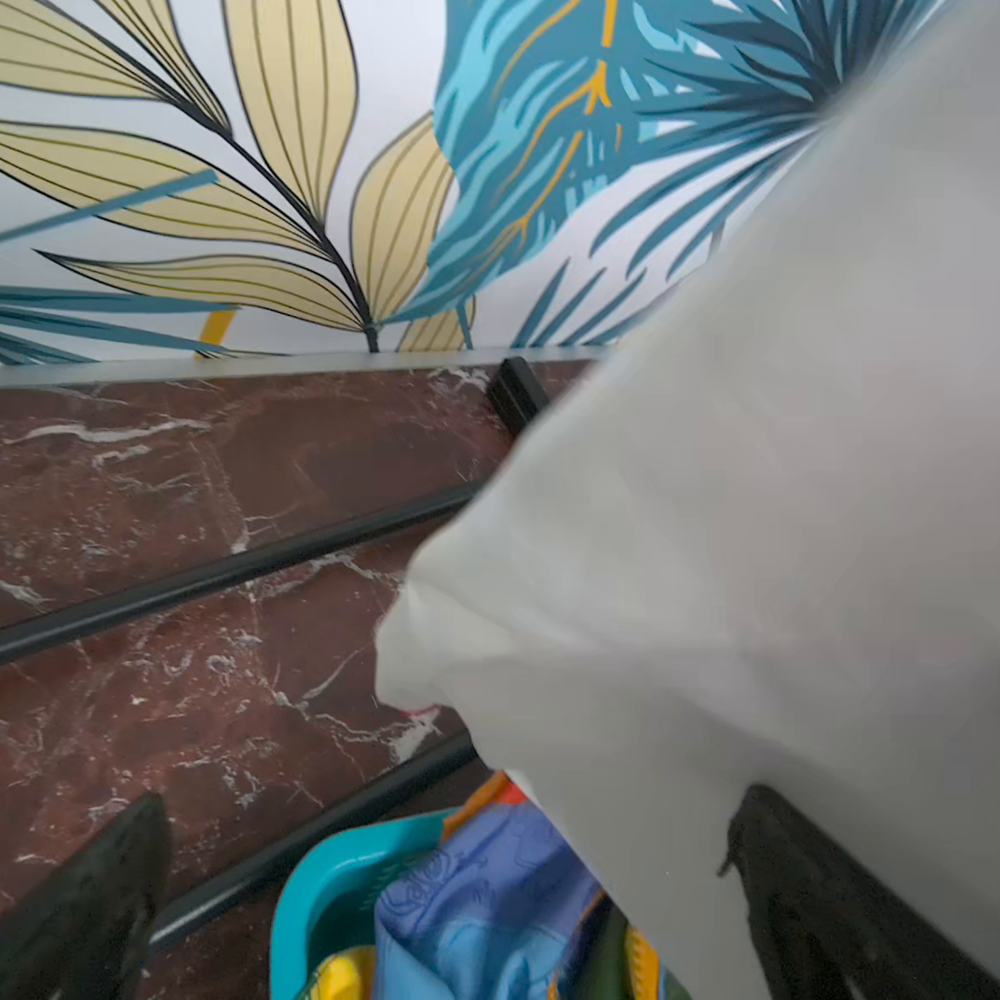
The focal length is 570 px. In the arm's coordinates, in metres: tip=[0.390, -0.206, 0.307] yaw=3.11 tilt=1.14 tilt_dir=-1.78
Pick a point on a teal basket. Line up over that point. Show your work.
Teal basket: at (344, 874)
Going straight down, the gripper lands at: (296, 889)
Error right in the picture ≈ 0.019 m
Error up in the picture ≈ 0.006 m
Picture right, in the arm's axes = (cos(yaw), sin(yaw)) = (cos(3.11), sin(3.11)) = (-1.000, 0.032)
Picture up, in the arm's axes = (-sin(yaw), cos(yaw)) = (-0.032, -1.000)
Move = error right × picture right + error up × picture up = 0.019 × (-1.000, 0.032) + 0.006 × (-0.032, -1.000) = (-0.019, -0.005) m
New position = tip + move = (0.390, -0.206) + (-0.019, -0.005) = (0.371, -0.211) m
Distance to move = √((-0.019)² + (-0.005)²) = 0.01965 m
Lined up already (within 0.02 m)? 0.01965 < 0.02, so yes
